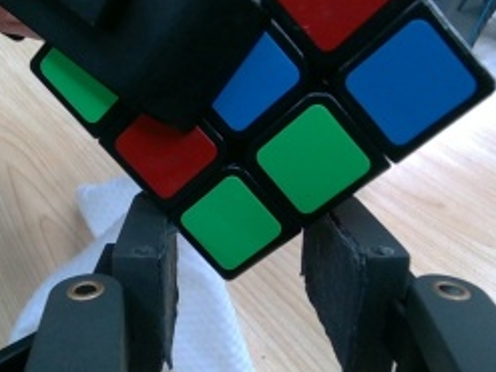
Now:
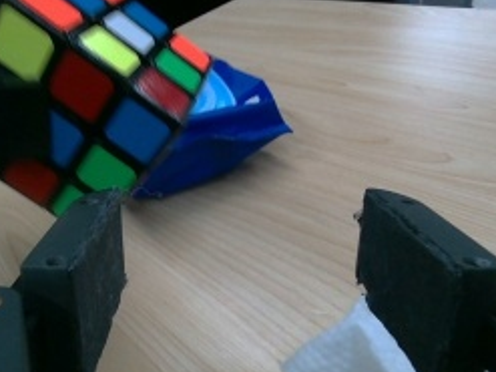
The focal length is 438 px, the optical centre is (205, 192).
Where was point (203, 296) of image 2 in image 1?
[247, 319]
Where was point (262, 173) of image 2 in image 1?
hidden
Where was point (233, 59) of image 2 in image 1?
hidden
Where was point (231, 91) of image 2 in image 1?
hidden
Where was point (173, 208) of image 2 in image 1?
hidden
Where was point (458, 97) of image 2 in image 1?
out of view
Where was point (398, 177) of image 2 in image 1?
[453, 249]
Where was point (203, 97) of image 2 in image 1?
hidden
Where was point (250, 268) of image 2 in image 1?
[299, 301]
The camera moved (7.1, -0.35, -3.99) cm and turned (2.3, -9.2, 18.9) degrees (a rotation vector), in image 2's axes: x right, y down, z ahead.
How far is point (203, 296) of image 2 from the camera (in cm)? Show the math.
In image 1: (247, 319)
Lens distortion: small
Without the rotation = (247, 319) rotated by (-2.3, 9.2, -18.9) degrees = (364, 310)
Disparity in x = 364 - 203 = 161 px
Pixels from centre = 364 - 205 = 159 px
Depth = (focal length * move right - pixels from centre * move ahead) / disparity = (438 * 7.1 - 159 * (-3.99)) / 161 = (3109.8 - (-634.41)) / 161 = 3744.21 / 161 = 23.3 cm
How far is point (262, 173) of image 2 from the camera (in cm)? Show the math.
In image 1: hidden, so can't triangulate
Depth ~ 30.6 cm
